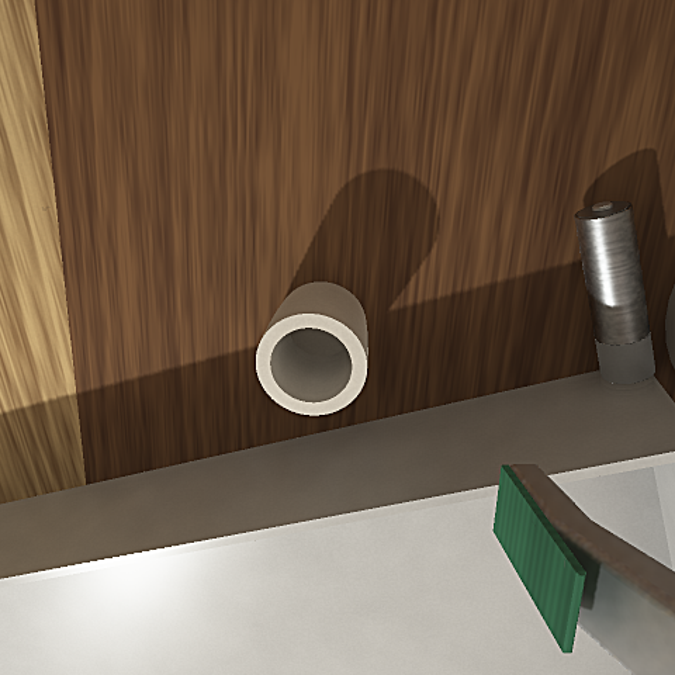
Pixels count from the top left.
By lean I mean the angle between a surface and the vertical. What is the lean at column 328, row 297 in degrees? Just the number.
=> 3
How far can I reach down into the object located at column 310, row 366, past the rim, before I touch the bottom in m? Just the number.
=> 0.029
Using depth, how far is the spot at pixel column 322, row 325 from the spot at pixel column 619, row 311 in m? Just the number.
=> 0.081
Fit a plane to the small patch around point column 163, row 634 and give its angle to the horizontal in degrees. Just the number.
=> 0
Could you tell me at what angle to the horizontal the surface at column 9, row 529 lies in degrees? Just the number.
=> 90
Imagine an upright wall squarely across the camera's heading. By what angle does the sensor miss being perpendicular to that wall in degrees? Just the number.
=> 23
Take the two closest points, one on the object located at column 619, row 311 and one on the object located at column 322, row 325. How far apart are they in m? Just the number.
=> 0.062
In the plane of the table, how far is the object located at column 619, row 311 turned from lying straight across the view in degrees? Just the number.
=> 74
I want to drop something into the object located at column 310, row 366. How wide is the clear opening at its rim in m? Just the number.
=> 0.023
